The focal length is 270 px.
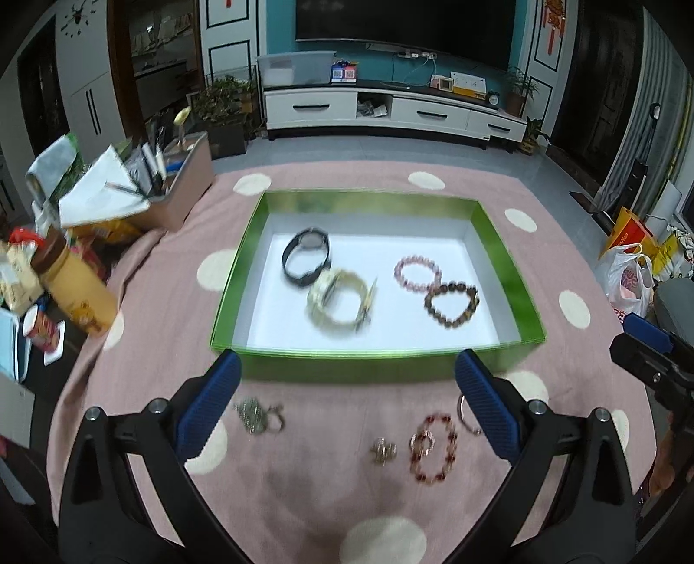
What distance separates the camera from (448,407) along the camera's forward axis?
21.6 cm

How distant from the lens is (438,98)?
4.809 feet

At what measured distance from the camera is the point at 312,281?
297 mm

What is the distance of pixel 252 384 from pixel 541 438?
0.234 metres

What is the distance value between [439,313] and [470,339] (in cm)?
4.6

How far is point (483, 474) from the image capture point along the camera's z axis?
6.61 inches

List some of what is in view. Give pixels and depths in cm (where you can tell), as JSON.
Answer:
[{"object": "pink bead bracelet", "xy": [417, 272]}, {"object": "cream watch", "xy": [340, 301], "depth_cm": 28.8}, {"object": "green box", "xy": [378, 365], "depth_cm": 18.7}, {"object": "yellow bottle", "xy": [77, 295]}, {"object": "black watch", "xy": [303, 256], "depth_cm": 33.0}, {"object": "brown bead bracelet", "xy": [450, 303]}]

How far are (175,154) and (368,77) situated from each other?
5.979ft

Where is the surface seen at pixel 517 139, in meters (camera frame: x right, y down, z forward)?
(1.445, -1.150, 1.703)

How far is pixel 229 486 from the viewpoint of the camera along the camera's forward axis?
157 mm

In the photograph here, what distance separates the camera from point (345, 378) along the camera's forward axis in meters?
0.210

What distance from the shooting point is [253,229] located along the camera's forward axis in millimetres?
269

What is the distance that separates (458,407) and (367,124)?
1.815m

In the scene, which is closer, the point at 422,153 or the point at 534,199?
the point at 534,199

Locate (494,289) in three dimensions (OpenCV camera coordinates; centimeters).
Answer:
(17.0, 1.6, 27.5)

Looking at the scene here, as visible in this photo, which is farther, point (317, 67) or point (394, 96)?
point (394, 96)

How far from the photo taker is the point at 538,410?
0.197 feet

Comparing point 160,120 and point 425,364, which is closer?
point 425,364
